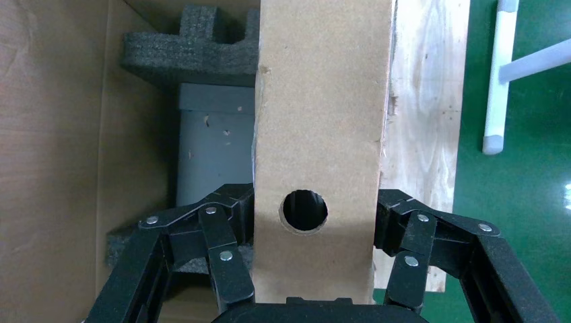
In camera coordinates, the box at (319,114) has a depth of 11.6 centimeters.
The camera sees the point at (287,157) at a depth of 11.9 centimeters.
Taking depth into account, the box at (319,114) and the point at (293,151) are 1.8 centimeters apart.
The scene depth at the point at (174,221) is 10.7 centimeters.
Given the point at (285,287) and the point at (506,46), the farther one from the lens is the point at (506,46).
Relative to the camera, the point at (509,15) is deeper than the point at (104,264) by 66.9 centimeters.
The point at (293,151) has a depth from the camera of 11.8 centimeters.
The straight-line distance between the point at (104,264) and the point at (509,15) is 138.0 centimeters.
